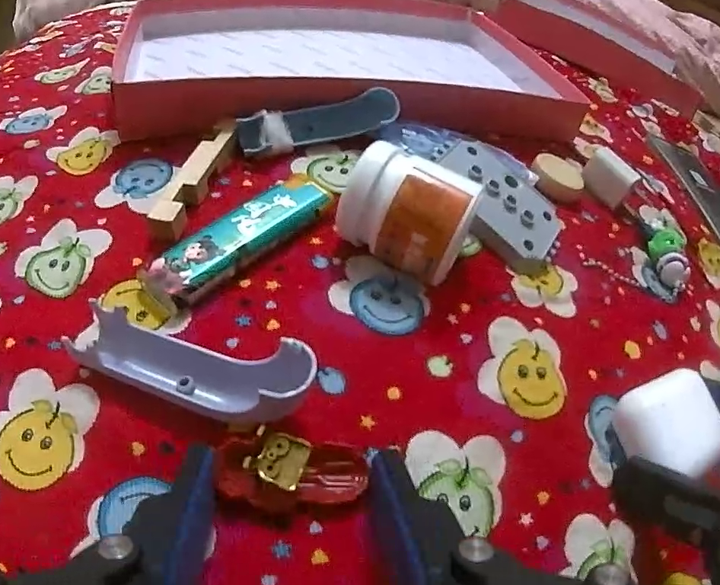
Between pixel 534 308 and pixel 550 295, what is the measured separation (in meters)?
0.014

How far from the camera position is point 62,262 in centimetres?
15.1

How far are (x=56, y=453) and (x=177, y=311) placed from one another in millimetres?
61

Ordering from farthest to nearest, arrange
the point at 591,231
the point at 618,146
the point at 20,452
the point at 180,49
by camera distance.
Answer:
1. the point at 618,146
2. the point at 180,49
3. the point at 591,231
4. the point at 20,452

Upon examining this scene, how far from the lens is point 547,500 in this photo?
12.5 cm

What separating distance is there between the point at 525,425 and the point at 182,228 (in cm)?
14.2

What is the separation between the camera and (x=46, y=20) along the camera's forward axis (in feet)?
1.913

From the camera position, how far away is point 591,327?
0.579ft

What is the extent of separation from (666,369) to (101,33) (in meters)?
0.520

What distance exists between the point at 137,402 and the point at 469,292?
4.83 inches

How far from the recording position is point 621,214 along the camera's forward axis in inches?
9.61

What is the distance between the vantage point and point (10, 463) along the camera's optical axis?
9.9cm

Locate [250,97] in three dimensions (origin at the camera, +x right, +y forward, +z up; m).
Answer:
(-0.048, 0.201, 0.093)

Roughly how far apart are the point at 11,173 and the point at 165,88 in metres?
0.088

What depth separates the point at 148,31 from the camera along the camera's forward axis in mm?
289

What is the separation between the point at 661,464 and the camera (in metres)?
0.125

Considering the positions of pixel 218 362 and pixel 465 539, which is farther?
pixel 218 362

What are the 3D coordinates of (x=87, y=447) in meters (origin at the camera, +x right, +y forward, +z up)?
(-0.076, 0.110, -0.043)

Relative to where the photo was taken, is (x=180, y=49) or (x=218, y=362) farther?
(x=180, y=49)

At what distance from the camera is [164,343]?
13.0 centimetres

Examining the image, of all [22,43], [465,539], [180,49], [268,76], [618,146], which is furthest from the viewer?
[22,43]

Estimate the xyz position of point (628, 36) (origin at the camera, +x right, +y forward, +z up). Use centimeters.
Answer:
(41.3, 53.6, 38.5)

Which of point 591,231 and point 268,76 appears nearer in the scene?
point 268,76
